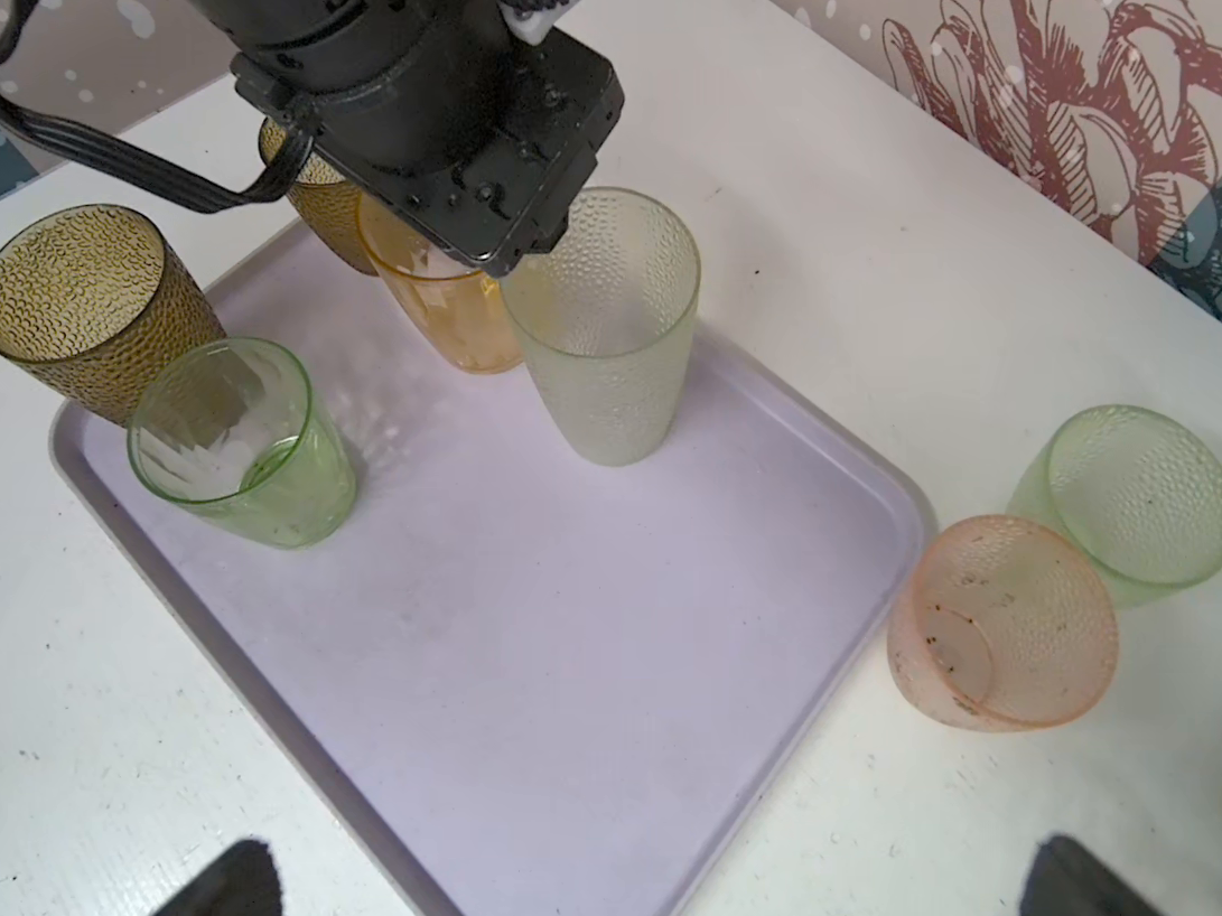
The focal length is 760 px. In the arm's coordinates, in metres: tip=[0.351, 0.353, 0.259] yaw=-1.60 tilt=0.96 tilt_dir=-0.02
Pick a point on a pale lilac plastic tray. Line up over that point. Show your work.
Pale lilac plastic tray: pixel (541, 666)
Going straight down, the gripper lands at: (657, 876)
Gap right in the picture ≈ -0.051 m
Gap up in the picture ≈ 0.080 m
Picture right, in the arm's axes = (cos(yaw), sin(yaw)) = (cos(-1.60), sin(-1.60)) = (-0.029, -1.000)
Picture up, in the arm's axes = (-sin(yaw), cos(yaw)) = (1.000, -0.029)
Move = gap right * picture right + gap up * picture up = -0.051 * (-0.029, -1.000) + 0.080 * (1.000, -0.029) = (0.081, 0.049) m
New position = tip + move = (0.351, 0.353) + (0.081, 0.049) = (0.432, 0.402) m
Length of the move = sqrt(0.081^2 + 0.049^2) = 0.095 m
Lined up before moving (within 0.02 m)? 0.095 >= 0.02, so no
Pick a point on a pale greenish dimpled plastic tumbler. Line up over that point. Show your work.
Pale greenish dimpled plastic tumbler: pixel (235, 447)
Going straight down, the gripper lands at: (657, 876)
Gap right in the picture ≈ -0.206 m
Gap up in the picture ≈ 0.177 m
Picture right, in the arm's axes = (cos(yaw), sin(yaw)) = (cos(-1.60), sin(-1.60)) = (-0.029, -1.000)
Picture up, in the arm's axes = (-sin(yaw), cos(yaw)) = (1.000, -0.029)
Move = gap right * picture right + gap up * picture up = -0.206 * (-0.029, -1.000) + 0.177 * (1.000, -0.029) = (0.183, 0.201) m
New position = tip + move = (0.351, 0.353) + (0.183, 0.201) = (0.534, 0.554) m
Length of the move = sqrt(0.183^2 + 0.201^2) = 0.272 m
Lined up before moving (within 0.02 m)? 0.272 >= 0.02, so no
